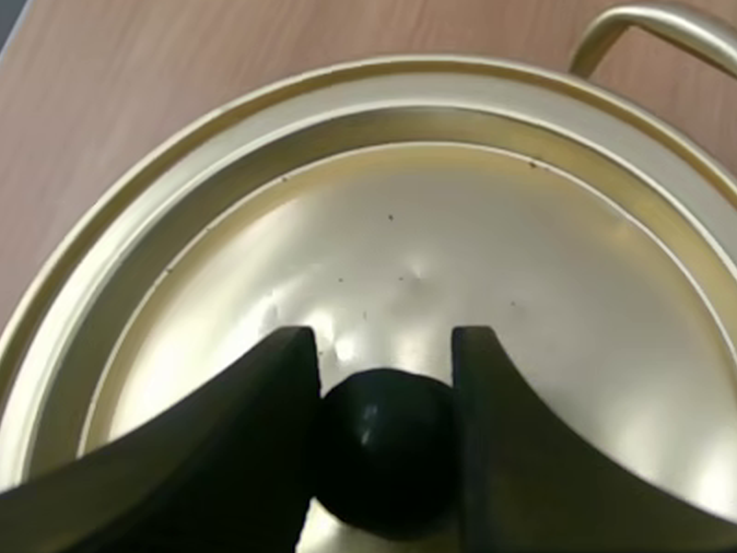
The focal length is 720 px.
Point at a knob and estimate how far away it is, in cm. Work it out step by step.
Position in the image: (386, 448)
Opposite edges: (386, 369), (386, 537)
Span in pixels = 537 - 369 = 168 px
True span ≈ 2.6 cm
Depth = focal length · true span / span in pixels = 720 · 2.6 / 168 = 11.1 cm
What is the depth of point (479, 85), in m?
0.165
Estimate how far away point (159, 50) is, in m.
0.279
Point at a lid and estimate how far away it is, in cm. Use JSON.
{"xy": [468, 268], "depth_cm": 15.8}
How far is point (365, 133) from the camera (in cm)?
16.7
